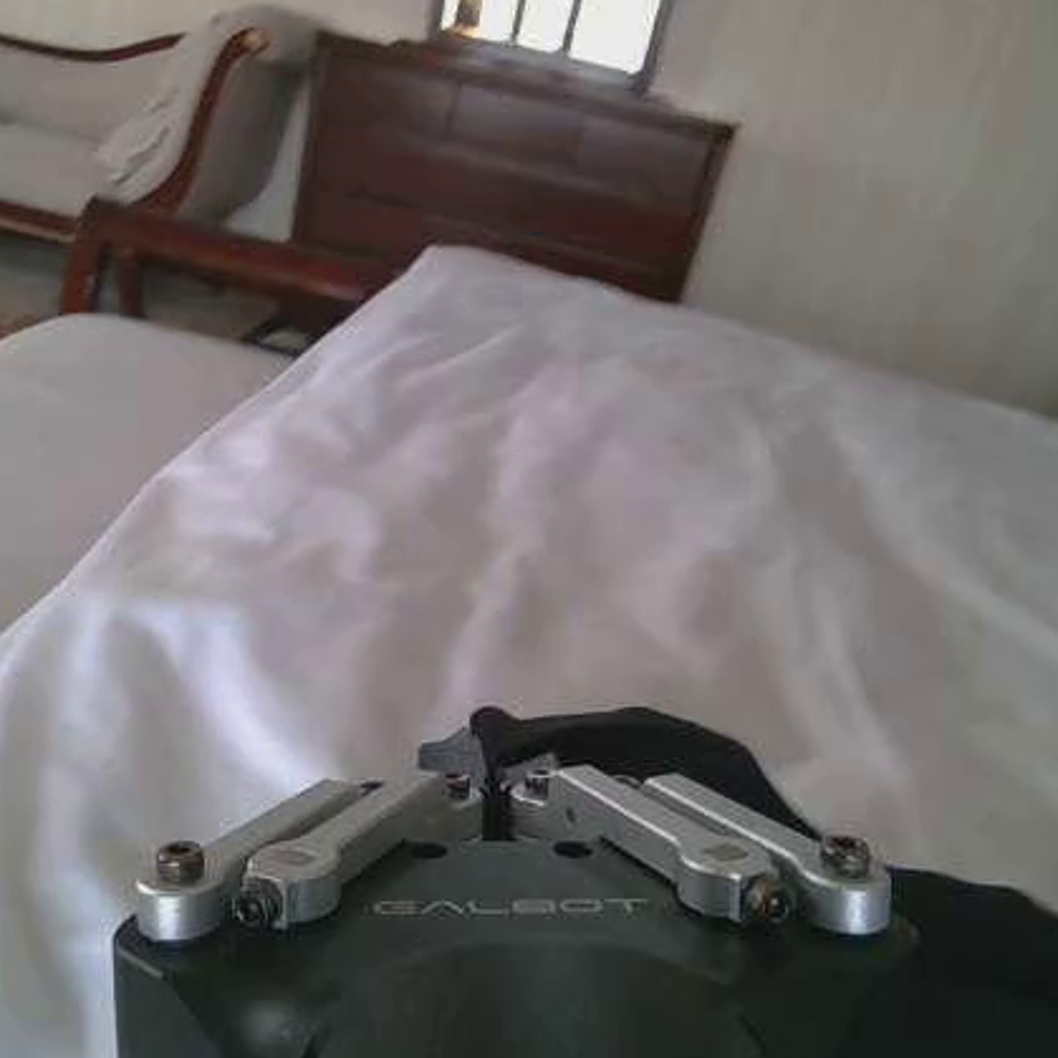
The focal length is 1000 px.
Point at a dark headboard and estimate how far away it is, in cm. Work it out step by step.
Position in the image: (435, 147)
Edge pixels: (309, 140), (714, 196)
Size in pixels = √((714 − 309)² + (196 − 140)²) = 409 px
Physical size ≈ 110.5 cm
Distance = focal length × physical size / size in pixels = 1000 × 110.5 / 409 = 270.2 cm
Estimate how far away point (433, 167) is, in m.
2.703
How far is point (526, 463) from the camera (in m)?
0.730
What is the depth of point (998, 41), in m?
2.789
